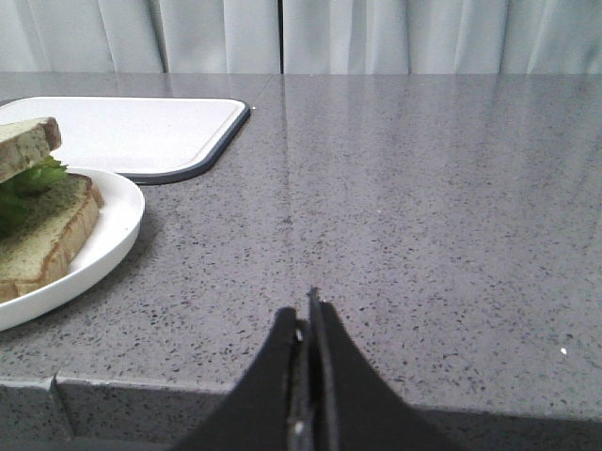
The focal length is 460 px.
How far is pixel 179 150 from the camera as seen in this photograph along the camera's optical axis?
0.428m

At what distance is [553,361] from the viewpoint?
0.206 m

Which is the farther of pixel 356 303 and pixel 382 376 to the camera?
pixel 356 303

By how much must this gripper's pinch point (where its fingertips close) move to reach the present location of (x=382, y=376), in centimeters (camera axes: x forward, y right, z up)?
(8.3, 3.3, -3.8)

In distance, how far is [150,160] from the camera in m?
0.408

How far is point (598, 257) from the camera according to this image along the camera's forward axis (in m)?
0.276

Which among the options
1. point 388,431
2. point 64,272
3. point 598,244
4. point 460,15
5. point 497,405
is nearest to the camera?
point 388,431

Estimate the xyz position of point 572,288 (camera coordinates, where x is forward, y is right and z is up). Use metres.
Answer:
(0.250, 0.147, -0.040)

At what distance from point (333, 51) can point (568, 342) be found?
0.604 metres

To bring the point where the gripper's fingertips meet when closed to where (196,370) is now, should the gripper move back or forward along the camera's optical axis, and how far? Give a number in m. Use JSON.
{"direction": "forward", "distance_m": 0.088}

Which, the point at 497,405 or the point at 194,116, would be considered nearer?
the point at 497,405

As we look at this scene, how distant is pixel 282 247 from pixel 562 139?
0.329 m

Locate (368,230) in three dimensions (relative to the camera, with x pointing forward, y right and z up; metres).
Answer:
(0.308, 0.047, -0.011)

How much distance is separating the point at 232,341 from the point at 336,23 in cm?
60.0

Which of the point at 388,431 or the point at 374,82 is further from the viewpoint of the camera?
the point at 374,82

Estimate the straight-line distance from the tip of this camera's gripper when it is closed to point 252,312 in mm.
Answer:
125

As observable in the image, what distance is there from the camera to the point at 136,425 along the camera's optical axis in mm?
207

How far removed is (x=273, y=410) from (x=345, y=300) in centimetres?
17.7

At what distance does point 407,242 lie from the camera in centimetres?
29.3

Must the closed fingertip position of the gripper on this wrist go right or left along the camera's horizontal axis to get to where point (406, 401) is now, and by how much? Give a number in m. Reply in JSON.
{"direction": "right", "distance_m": 0.041}

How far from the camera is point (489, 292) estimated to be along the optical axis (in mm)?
248

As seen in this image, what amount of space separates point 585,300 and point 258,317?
0.556 feet

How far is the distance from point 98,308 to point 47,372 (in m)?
0.044

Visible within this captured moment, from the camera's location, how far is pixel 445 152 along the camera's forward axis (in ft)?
1.413

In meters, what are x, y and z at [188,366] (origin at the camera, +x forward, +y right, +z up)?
(0.206, -0.048, -0.068)

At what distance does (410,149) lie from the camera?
440mm

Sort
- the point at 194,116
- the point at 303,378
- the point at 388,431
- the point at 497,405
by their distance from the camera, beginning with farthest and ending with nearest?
the point at 194,116 > the point at 497,405 > the point at 303,378 > the point at 388,431
